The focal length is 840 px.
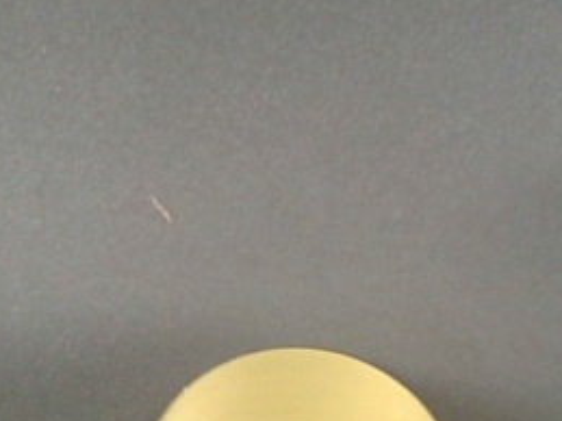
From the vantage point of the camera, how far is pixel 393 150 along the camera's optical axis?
187 mm

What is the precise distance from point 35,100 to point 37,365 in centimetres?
6.0

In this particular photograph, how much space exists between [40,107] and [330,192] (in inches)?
2.65

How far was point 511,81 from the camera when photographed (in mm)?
184

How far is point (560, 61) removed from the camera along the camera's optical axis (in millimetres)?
184

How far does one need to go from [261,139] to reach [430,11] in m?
0.045

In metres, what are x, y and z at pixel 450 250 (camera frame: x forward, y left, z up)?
(0.187, -0.038, -0.009)

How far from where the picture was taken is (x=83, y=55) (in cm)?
18.9

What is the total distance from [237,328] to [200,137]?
0.143 feet

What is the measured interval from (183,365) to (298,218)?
0.142ft

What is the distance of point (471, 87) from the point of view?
0.185 metres

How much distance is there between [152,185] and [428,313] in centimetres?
6.8

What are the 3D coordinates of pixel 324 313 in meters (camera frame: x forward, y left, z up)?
(0.190, -0.010, -0.024)

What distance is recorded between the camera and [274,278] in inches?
7.47

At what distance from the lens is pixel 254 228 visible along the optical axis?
18.9 centimetres

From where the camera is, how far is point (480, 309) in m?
0.188

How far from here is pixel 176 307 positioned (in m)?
0.191

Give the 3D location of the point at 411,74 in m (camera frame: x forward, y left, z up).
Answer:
(0.186, -0.028, 0.029)
